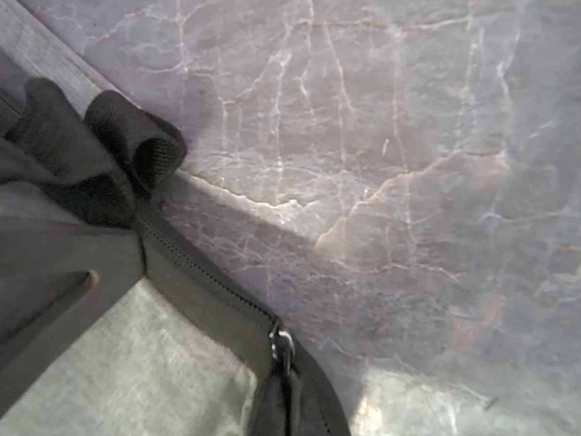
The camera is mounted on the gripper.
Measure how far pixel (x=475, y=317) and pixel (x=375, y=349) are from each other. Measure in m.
Somewhere around 0.031 meters.

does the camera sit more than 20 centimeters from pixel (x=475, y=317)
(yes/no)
No.

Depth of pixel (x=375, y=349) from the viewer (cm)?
It's about 10.9 centimeters away.

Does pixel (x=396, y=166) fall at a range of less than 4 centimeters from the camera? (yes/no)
No.

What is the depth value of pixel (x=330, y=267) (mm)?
109 millimeters or so.

